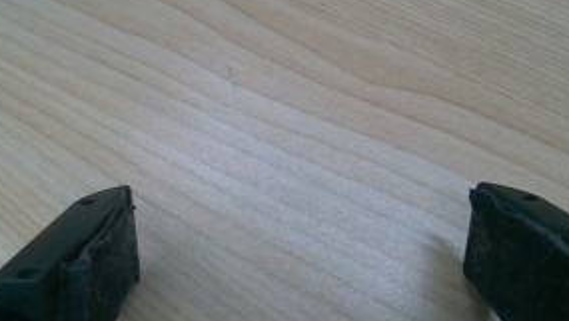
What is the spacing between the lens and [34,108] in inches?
4.86

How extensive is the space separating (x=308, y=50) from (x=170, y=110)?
0.05 metres

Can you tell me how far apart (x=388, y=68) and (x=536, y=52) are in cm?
5.0

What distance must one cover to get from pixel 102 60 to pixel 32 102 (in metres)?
0.02

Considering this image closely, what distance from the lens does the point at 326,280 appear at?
102mm

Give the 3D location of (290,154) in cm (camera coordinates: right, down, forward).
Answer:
(0.2, -0.2, 12.0)

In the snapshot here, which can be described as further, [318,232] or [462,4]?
[462,4]

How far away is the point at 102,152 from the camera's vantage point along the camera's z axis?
11.7 cm

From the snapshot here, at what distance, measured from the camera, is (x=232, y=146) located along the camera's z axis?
12.0cm

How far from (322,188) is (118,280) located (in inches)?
2.27

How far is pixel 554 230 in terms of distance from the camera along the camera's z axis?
0.07 meters

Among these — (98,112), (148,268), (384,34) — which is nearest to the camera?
(148,268)

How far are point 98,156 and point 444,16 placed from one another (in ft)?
0.40

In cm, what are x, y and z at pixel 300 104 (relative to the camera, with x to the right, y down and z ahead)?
(0.5, -1.6, 12.9)

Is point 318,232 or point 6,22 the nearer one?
point 318,232

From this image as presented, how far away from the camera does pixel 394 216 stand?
0.366 feet

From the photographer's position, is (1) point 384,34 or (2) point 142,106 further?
(1) point 384,34

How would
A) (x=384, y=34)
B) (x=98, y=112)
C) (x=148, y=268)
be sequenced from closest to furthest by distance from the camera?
(x=148, y=268)
(x=98, y=112)
(x=384, y=34)

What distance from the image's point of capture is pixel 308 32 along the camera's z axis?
0.14m

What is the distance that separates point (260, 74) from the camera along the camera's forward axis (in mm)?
134

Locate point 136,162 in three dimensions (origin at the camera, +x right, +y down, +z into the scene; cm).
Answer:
(-4.0, 0.1, 11.6)

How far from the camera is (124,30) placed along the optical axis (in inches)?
5.57
